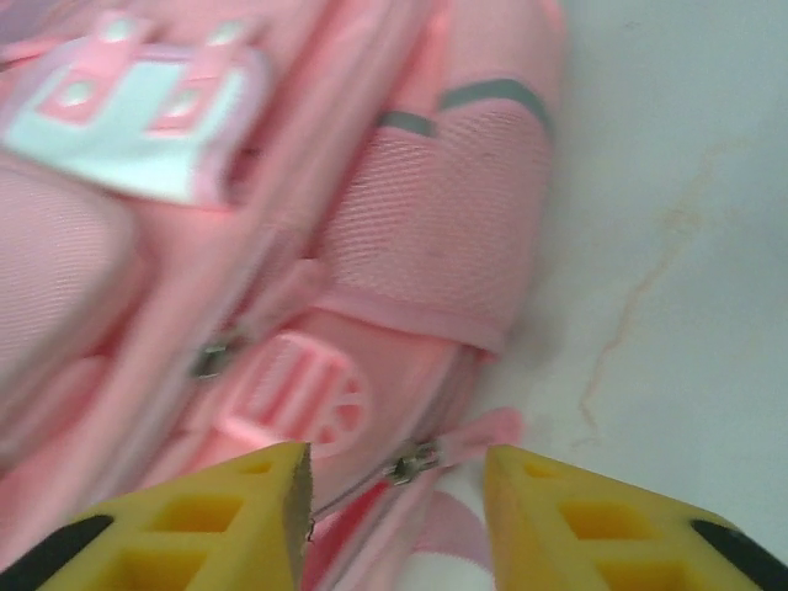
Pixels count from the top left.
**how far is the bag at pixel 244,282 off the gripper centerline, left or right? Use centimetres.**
4.4 centimetres to the left

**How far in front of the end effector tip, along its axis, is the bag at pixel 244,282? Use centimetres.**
5.7 centimetres

